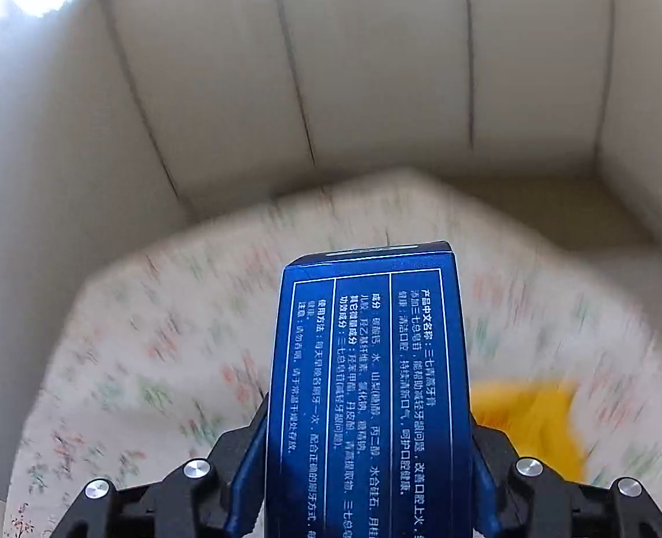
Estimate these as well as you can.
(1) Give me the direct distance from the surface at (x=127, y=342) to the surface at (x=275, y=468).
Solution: about 11.1 inches
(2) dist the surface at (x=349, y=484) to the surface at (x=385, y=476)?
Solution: about 0.4 inches
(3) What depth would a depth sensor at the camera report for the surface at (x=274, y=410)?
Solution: about 3.4 inches
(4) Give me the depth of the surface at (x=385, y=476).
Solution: about 2.9 inches
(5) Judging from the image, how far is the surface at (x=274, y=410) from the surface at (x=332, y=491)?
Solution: about 1.0 inches
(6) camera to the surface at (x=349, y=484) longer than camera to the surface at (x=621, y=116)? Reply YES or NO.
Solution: NO
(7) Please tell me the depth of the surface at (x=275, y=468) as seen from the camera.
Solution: about 3.2 inches
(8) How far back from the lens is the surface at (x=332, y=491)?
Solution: about 2.9 inches
